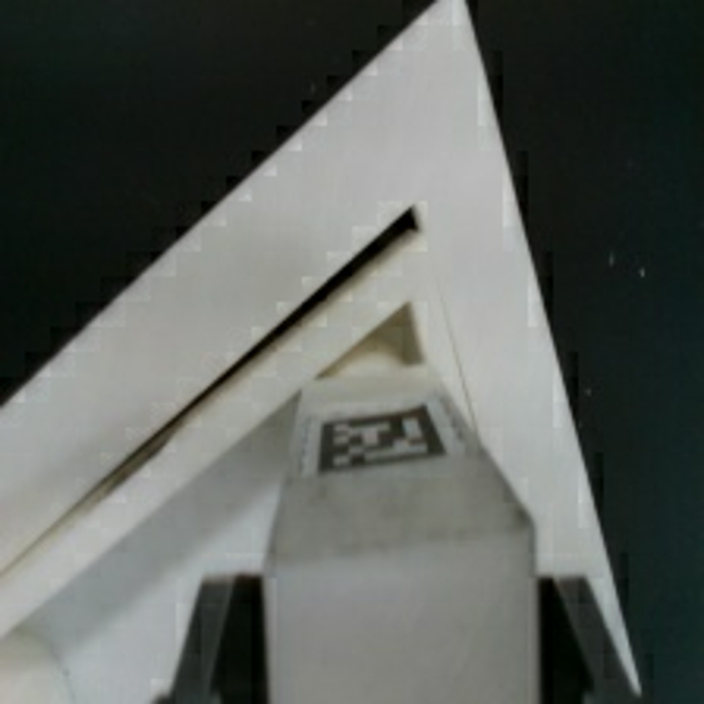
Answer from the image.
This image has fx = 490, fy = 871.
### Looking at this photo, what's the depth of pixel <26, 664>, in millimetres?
137 mm

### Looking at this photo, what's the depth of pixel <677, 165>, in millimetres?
140 mm

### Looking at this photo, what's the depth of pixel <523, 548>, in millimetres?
60 mm

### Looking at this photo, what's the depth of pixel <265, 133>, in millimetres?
143 mm

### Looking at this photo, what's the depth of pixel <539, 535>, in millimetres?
122 mm

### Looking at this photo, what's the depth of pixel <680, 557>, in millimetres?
152 mm

